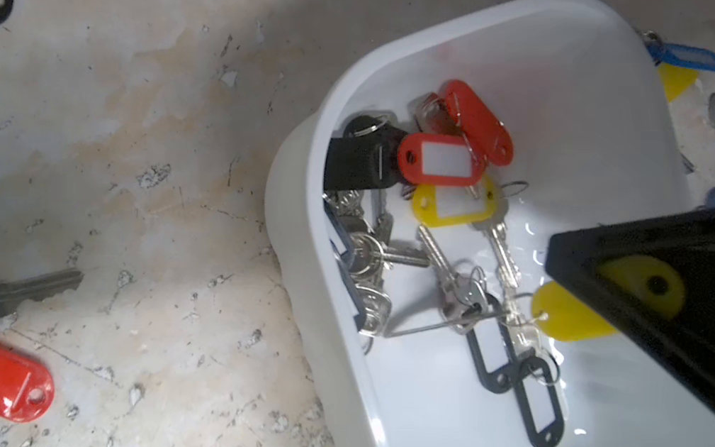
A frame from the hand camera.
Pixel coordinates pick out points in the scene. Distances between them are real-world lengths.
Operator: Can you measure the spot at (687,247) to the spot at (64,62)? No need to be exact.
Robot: 21 centimetres.
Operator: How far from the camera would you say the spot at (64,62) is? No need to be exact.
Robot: 16 centimetres.
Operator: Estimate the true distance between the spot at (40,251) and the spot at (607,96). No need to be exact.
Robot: 24 centimetres.
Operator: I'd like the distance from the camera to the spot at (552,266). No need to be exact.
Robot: 20 centimetres.
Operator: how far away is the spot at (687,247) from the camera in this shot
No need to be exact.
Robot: 16 centimetres.
